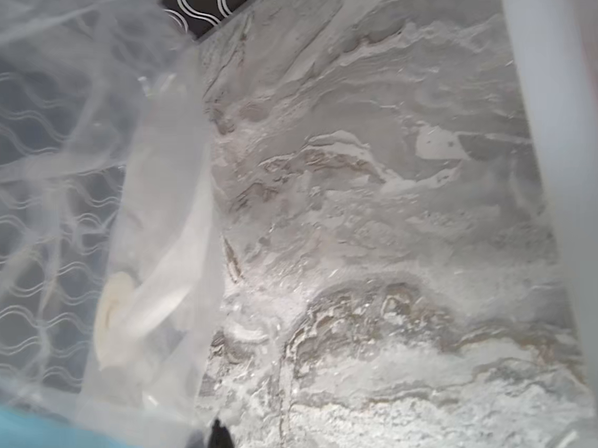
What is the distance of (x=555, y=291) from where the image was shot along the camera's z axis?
0.664ft

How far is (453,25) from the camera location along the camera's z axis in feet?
0.894

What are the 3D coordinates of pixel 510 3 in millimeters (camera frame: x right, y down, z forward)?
(65, -66, 140)

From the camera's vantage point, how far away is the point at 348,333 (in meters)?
0.252

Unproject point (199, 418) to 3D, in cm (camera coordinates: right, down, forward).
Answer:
(-9.2, 17.0, 30.7)

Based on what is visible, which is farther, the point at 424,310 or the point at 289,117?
the point at 289,117

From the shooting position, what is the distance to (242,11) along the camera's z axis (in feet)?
1.451

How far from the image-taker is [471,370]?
21.0 centimetres

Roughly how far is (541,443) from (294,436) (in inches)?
5.36

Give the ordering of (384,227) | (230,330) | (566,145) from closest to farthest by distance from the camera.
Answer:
(566,145)
(384,227)
(230,330)

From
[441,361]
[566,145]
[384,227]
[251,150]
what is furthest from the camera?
[251,150]

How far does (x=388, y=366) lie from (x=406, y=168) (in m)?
0.121

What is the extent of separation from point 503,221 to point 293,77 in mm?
218

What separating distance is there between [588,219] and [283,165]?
24.0 centimetres

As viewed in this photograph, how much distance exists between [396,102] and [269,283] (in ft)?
0.522

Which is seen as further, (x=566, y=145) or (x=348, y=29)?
(x=348, y=29)

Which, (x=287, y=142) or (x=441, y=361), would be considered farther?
(x=287, y=142)

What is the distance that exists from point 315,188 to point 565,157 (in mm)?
193

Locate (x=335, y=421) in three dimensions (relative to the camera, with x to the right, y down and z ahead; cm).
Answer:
(2.2, 12.3, 23.9)

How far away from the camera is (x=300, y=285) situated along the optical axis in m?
0.284

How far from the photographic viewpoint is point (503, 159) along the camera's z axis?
23.2 cm

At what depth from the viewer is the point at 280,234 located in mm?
310

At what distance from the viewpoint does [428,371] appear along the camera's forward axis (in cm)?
22.0
